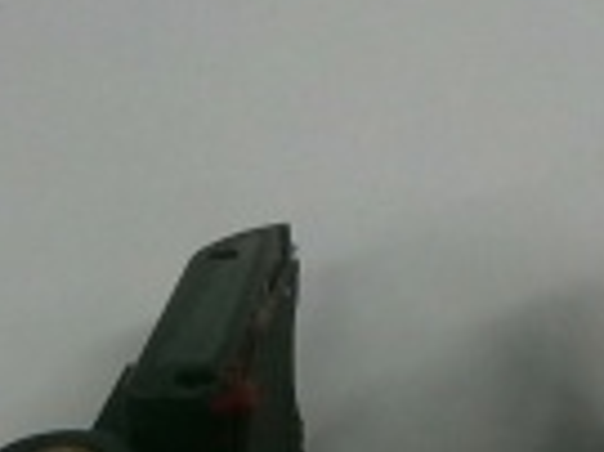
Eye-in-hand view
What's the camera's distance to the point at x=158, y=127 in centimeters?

14.4

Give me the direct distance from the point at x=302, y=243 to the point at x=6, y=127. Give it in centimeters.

4.9

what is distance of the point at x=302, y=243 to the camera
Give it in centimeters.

13.0

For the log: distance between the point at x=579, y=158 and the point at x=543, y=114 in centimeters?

0.9

